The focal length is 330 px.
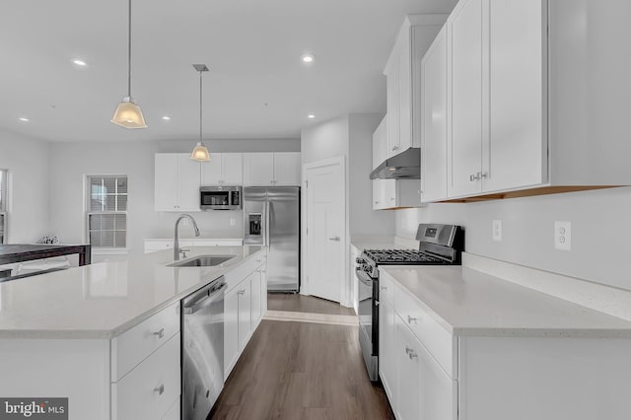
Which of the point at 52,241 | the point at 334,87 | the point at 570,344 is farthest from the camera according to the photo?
the point at 52,241

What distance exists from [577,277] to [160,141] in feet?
21.2

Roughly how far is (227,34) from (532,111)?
93.0 inches

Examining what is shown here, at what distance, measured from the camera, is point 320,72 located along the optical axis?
11.0 feet

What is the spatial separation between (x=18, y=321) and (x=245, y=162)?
472 centimetres

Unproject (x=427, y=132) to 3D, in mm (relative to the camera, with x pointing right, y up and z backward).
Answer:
(718, 497, -2129)

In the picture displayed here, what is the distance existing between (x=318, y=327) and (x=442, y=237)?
6.05ft

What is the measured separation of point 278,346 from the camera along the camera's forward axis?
3105 millimetres

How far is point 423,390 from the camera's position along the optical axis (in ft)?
4.37

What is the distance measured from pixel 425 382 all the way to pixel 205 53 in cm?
300

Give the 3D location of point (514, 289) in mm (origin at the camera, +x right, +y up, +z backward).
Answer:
(903, -361, -1508)

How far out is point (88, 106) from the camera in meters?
4.35

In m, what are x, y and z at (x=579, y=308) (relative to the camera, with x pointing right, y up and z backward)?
(0.95, -0.35, -1.20)

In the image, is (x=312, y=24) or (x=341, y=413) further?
(x=312, y=24)

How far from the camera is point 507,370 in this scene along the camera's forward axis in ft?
3.40

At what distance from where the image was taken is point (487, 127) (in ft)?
4.51

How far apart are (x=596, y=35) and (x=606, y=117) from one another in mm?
251

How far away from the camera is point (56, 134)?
577 centimetres

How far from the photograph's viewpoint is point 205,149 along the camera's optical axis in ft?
11.9

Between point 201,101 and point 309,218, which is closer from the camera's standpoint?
point 201,101

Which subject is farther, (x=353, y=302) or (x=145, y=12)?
(x=353, y=302)

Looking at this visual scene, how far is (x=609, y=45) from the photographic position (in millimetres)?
1007

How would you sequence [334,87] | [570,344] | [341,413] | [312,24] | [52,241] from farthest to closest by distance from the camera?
[52,241] → [334,87] → [312,24] → [341,413] → [570,344]
